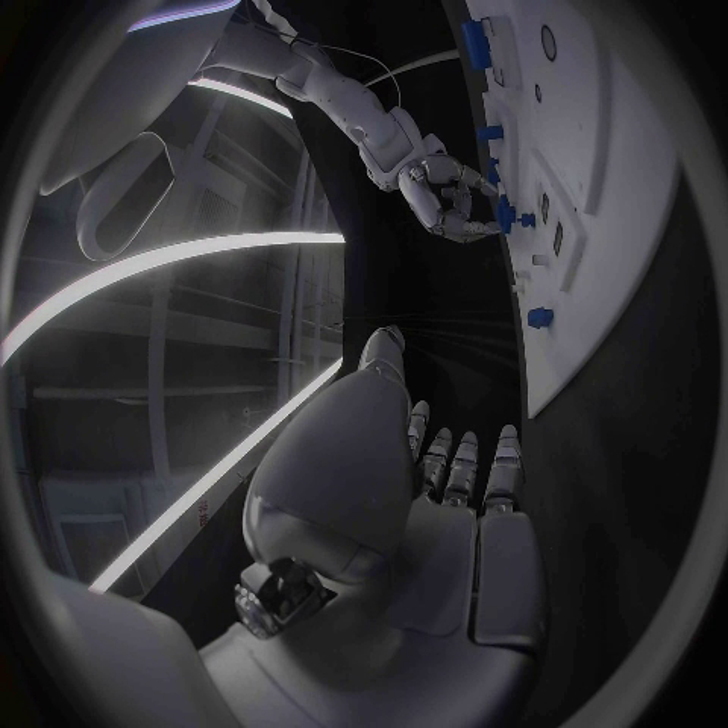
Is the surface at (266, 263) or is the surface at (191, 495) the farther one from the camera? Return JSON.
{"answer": "surface at (266, 263)"}
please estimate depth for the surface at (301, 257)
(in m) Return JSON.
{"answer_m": 2.51}
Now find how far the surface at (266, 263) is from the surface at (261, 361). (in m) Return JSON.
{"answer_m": 1.00}
